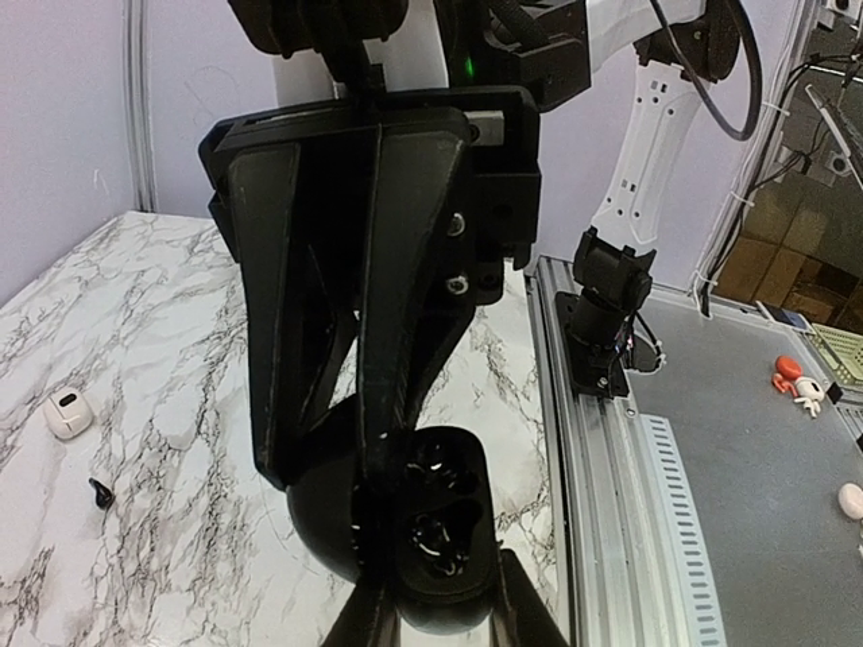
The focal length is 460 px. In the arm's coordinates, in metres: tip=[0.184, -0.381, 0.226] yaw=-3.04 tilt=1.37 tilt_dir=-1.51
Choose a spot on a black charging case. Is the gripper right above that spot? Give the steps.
Black charging case: pixel (438, 520)
Spot straight below the gripper: (444, 569)
Gap right in the image: about -0.004 m
Gap up in the image: about 0.004 m
Image right, in the arm's axes = (cos(yaw), sin(yaw)) = (cos(-3.04), sin(-3.04)) = (-0.995, -0.101)
Image up, in the arm's axes = (-sin(yaw), cos(yaw)) = (0.101, -0.995)
Move = gap right * image right + gap up * image up = -0.004 * (-0.995, -0.101) + 0.004 * (0.101, -0.995) = (0.004, -0.004) m
Target = tip + move = (0.184, -0.381) + (0.004, -0.004) = (0.188, -0.385) m
Length of the move = sqrt(0.004^2 + (-0.004)^2) = 0.006 m
Lined up (within 0.02 m)? 0.006 < 0.02, so yes
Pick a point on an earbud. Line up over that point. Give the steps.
Earbud: pixel (97, 492)
Spot straight below the gripper: (444, 569)
Gap right in the image: about -0.241 m
Gap up in the image: about 0.103 m
Image right, in the arm's axes = (cos(yaw), sin(yaw)) = (cos(-3.04), sin(-3.04)) = (-0.995, -0.101)
Image up, in the arm's axes = (-sin(yaw), cos(yaw)) = (0.101, -0.995)
Move = gap right * image right + gap up * image up = -0.241 * (-0.995, -0.101) + 0.103 * (0.101, -0.995) = (0.250, -0.078) m
Target = tip + move = (0.184, -0.381) + (0.250, -0.078) = (0.434, -0.459) m
Length of the move = sqrt(0.250^2 + (-0.078)^2) = 0.262 m
Lined up to begin with (within 0.02 m)? 0.262 >= 0.02, so no
